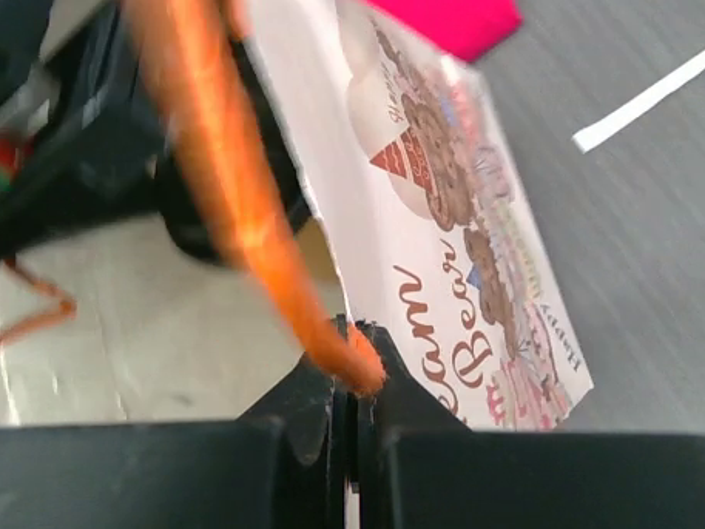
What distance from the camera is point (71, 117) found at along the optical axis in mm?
124

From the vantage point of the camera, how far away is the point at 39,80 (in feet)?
0.440

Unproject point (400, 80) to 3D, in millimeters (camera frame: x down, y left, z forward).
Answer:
(-64, -17, 212)

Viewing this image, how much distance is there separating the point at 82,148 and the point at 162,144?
0.62 inches

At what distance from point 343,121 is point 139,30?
57 mm

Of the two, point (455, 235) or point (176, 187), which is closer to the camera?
point (455, 235)

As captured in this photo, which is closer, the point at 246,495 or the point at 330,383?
the point at 246,495

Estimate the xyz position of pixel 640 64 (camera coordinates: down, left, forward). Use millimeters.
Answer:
(-144, -207, 425)

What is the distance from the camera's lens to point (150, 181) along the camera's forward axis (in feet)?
0.850

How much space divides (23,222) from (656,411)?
37.3cm

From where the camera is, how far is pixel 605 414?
39.2 cm

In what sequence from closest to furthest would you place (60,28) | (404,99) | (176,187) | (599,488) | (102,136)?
(599,488) → (102,136) → (60,28) → (404,99) → (176,187)

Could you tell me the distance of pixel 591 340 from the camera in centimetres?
40.2

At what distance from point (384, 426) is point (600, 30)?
44.2cm

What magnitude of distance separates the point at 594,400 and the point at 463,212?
0.770ft

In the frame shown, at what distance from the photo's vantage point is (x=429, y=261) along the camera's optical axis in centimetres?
19.0

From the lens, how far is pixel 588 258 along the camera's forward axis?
0.411 m

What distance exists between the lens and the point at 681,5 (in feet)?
1.394

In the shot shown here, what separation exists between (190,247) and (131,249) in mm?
29

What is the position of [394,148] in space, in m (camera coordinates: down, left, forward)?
(-0.037, -0.013, 0.191)

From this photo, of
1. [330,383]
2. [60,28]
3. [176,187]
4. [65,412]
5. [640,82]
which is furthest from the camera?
[640,82]

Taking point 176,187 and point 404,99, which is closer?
point 404,99

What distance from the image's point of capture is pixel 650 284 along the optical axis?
1.307 feet
